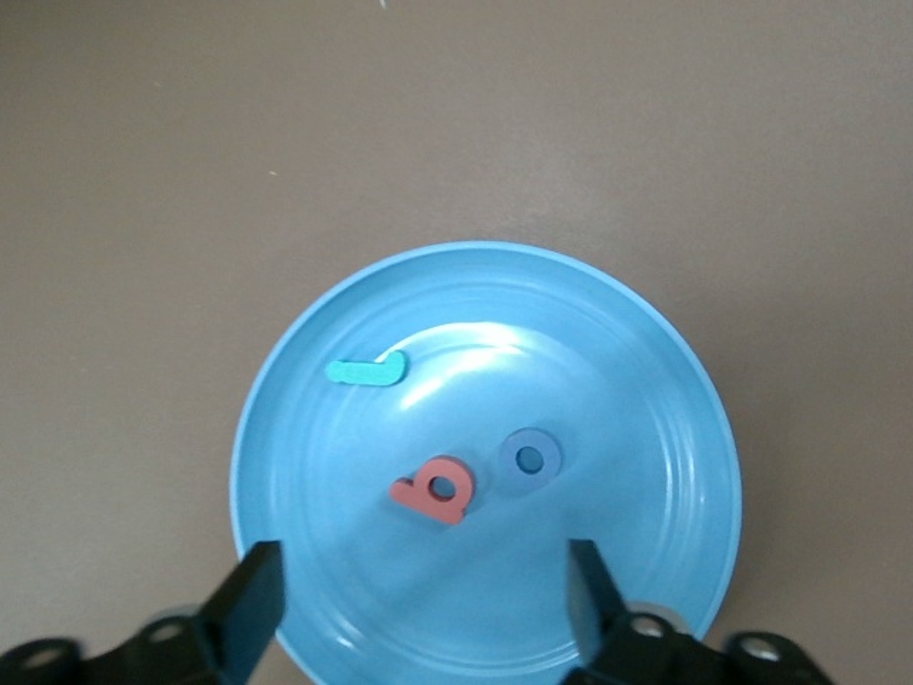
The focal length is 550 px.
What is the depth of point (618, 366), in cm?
22.2
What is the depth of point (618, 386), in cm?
22.4
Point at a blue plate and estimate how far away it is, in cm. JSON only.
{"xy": [518, 336], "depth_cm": 23.1}
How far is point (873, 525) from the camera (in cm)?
22.2
